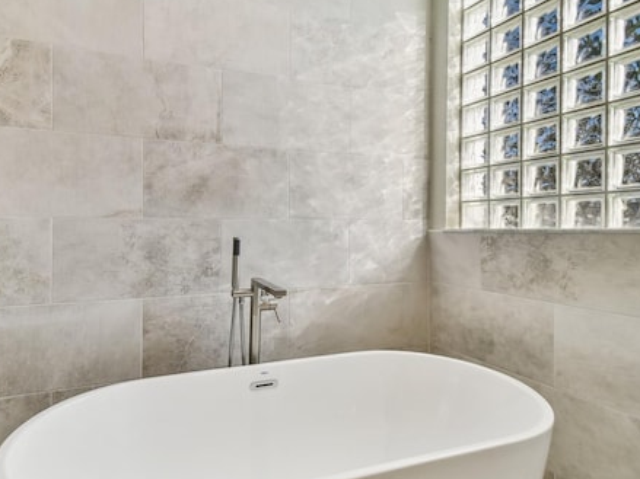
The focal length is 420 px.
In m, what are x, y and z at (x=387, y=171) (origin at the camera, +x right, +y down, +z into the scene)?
(0.30, -0.32, 1.97)

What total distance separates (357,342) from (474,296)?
1.76ft

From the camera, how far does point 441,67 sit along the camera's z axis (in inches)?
80.2

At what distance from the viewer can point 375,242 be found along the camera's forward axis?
1.95 metres

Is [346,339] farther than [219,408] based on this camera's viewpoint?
Yes

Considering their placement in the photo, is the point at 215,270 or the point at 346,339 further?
the point at 346,339

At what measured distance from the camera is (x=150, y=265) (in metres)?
1.46

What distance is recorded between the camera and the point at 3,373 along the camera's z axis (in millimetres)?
1255

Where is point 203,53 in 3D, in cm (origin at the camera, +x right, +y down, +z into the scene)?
(-46, -73, 153)

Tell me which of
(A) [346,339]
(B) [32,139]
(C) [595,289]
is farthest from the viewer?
(A) [346,339]

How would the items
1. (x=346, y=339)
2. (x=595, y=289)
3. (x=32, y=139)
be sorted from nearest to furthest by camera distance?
(x=32, y=139)
(x=595, y=289)
(x=346, y=339)

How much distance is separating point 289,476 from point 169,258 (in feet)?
2.88

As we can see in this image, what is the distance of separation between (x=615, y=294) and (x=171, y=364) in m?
1.50

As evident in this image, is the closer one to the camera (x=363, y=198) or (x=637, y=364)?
(x=637, y=364)

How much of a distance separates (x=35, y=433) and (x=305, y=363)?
878 millimetres

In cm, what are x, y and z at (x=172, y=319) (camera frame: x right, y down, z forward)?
(-56, 30, 151)

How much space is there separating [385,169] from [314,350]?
0.87 metres

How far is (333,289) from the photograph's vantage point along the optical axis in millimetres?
1852

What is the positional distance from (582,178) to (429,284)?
78cm

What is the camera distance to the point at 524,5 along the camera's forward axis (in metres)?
1.75

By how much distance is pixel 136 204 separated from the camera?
1429 mm

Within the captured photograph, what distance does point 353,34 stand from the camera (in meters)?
1.85

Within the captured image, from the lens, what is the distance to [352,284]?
1.90 m
